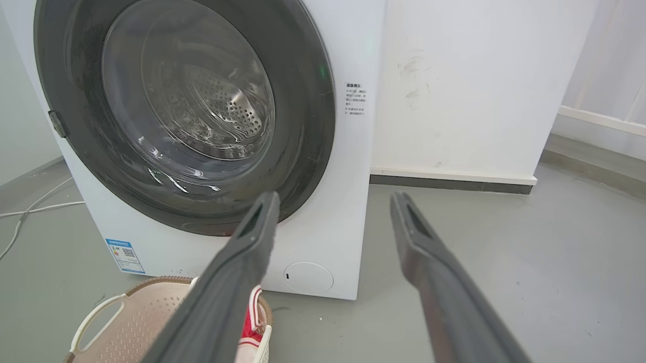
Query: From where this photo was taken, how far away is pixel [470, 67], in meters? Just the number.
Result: 0.900
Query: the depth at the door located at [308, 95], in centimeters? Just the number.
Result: 39.4
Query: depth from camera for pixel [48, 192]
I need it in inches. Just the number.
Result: 44.7
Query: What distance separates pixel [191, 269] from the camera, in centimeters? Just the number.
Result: 68.1
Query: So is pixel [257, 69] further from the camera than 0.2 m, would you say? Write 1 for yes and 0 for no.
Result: 1
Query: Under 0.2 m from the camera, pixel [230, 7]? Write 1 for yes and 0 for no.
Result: 0
